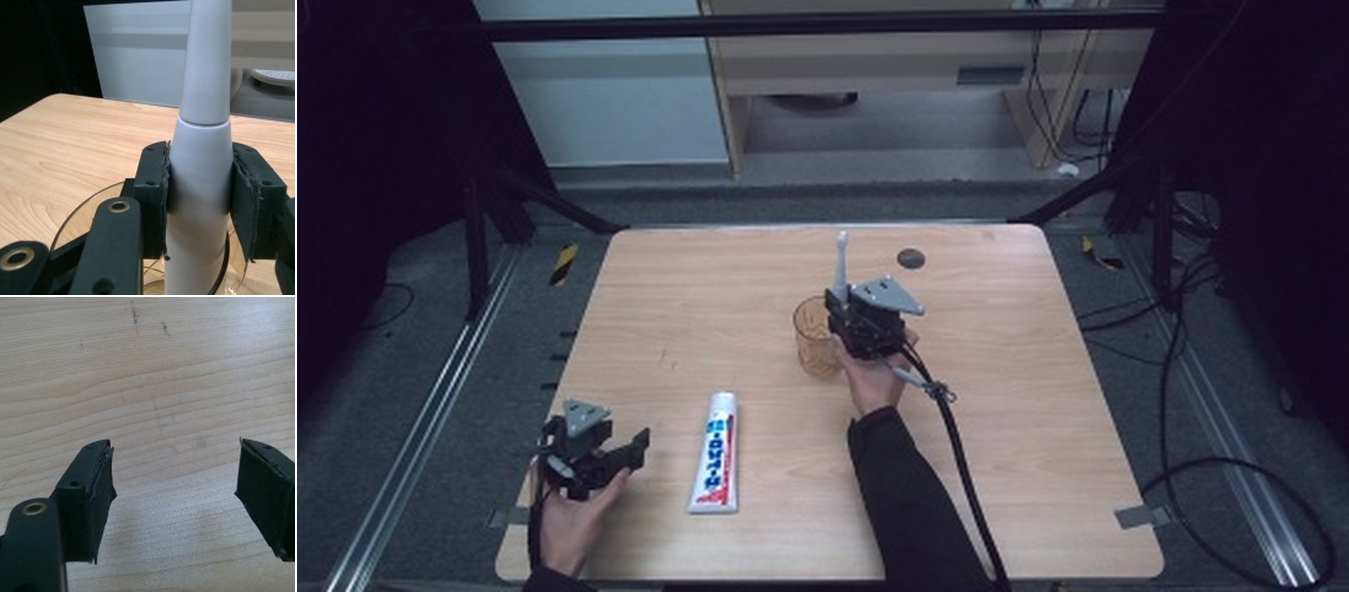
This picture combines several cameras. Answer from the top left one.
What depth does the camera see the white electric toothbrush seen at (200, 160) at? No need to be exact.
Answer:
86 millimetres.
How far is the point at (156, 39) from where the picture was taken? No need to be exact.
Answer:
1335 millimetres.
Which has the lower depth value, the point at (219, 44) or the point at (124, 19)?
Answer:
The point at (219, 44).
What is the distance between the camera and the point at (243, 28)? No need to be exact.
Answer:
1117 millimetres.
From where this photo was taken, how far away is the point at (36, 177)? No need to be exact.
Answer:
333 millimetres.
Give the depth of the point at (146, 139) relative to the camera. No need to be exact.
Answer:
363 millimetres.
Is it more than 700 millimetres from the camera to the point at (3, 154)? (Y/N)
Answer:
N.
